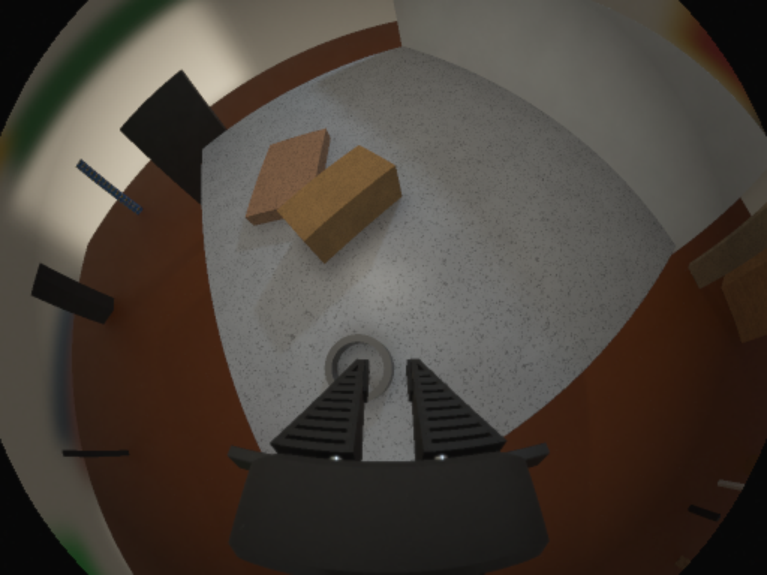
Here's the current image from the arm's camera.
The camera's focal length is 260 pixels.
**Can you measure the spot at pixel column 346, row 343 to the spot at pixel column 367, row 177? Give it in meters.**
0.26 meters

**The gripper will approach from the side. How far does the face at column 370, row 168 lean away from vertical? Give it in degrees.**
90°

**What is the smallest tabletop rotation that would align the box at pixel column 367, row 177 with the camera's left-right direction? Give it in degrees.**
42°

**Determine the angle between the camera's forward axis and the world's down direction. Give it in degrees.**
22°

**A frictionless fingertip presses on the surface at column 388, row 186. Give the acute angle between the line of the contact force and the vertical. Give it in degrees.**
90°

